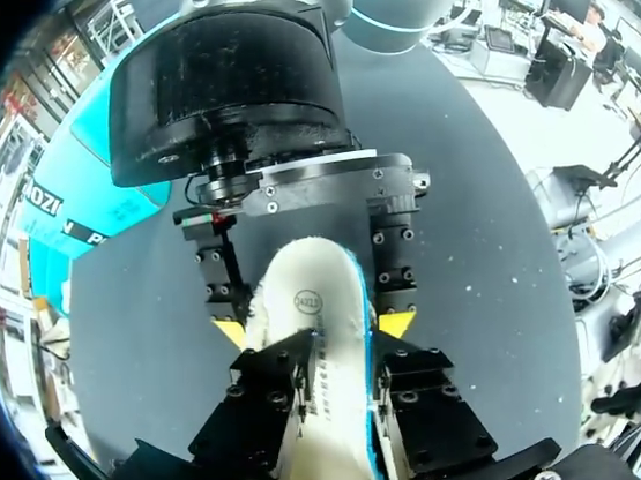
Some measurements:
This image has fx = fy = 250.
Depth to the surface at <369, 82>, please. Give it in inches. Leave out the unit.

9.9

What is the direct line distance between the surface at <332, 254> and the surface at <511, 234>? Give it in inches. Leave out the unit.

6.2

Need the closer of the surface at <471, 286> and the surface at <405, 218> to the camera.

surface at <405, 218>

